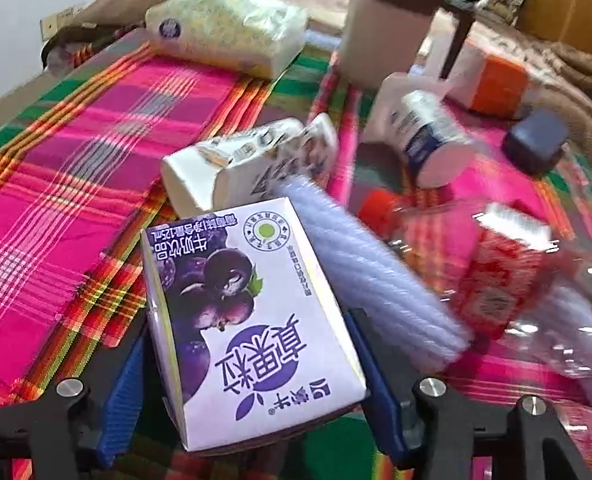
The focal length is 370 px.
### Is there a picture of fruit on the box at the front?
Yes, the box at the front has dark purple fruit printed on it.

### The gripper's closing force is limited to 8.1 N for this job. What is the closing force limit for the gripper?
8.1 N

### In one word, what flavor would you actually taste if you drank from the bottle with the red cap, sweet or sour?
Unknown

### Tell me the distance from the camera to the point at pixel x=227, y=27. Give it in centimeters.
Close to 27.5 cm.

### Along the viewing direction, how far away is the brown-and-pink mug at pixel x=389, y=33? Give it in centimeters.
Approximately 28.7 cm.

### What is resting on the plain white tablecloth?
The cloth is plaid, not plain white.

